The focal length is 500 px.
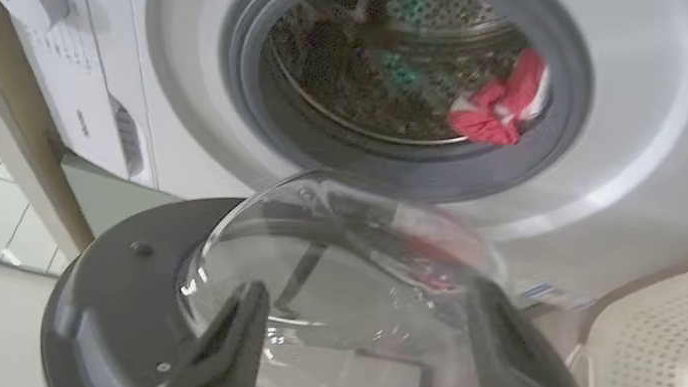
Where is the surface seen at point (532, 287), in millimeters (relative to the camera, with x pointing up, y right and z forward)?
(-153, 308, 773)

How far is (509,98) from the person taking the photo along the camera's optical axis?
58.1 centimetres

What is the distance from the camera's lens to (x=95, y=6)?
0.448 meters

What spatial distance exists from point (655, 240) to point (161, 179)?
2.116 ft

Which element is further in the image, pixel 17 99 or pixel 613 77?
pixel 17 99

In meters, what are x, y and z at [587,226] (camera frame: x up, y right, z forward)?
(-0.040, 0.295, 0.580)

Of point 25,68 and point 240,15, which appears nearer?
point 240,15

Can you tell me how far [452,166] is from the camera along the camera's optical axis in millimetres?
636

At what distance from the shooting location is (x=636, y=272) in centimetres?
66.3

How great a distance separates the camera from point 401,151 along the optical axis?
26.48 inches

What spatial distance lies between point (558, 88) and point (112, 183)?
0.592 meters

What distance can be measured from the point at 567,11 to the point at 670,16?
0.070 metres

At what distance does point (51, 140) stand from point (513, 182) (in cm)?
58.6

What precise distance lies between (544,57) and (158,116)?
40.4 centimetres

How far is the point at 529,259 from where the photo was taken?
0.682 m

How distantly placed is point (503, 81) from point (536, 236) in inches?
7.81

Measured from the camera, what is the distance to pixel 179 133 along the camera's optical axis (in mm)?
586

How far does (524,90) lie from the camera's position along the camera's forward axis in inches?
21.99

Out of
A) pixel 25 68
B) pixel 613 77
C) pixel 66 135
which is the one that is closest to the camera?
pixel 613 77

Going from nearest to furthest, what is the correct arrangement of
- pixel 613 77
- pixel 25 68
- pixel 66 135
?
1. pixel 613 77
2. pixel 25 68
3. pixel 66 135

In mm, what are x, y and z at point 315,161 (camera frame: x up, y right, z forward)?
(37, -33, 601)

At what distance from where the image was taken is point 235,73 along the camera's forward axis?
501 millimetres

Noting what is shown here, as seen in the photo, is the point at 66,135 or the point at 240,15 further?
the point at 66,135
